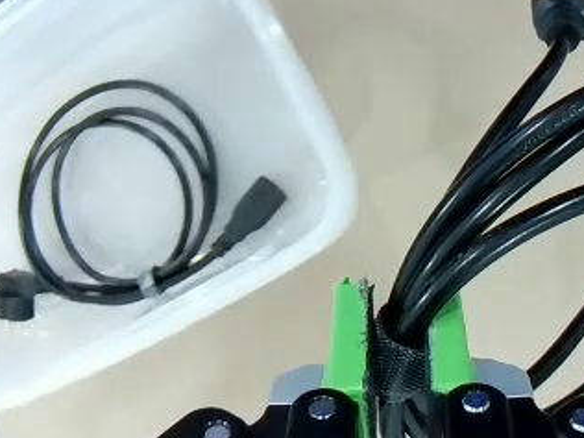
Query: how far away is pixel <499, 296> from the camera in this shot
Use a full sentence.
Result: The camera is separated from pixel <499, 296> by 44 centimeters.
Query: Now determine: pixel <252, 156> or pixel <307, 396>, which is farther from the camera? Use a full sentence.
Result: Given pixel <252, 156> and pixel <307, 396>, the farther one from the lens is pixel <252, 156>.
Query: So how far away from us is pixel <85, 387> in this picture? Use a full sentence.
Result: In this image, the depth of pixel <85, 387> is roughly 53 centimeters.
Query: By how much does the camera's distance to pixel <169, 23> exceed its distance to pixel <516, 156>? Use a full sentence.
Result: Pixel <169, 23> is more remote from the camera than pixel <516, 156> by 31 centimeters.
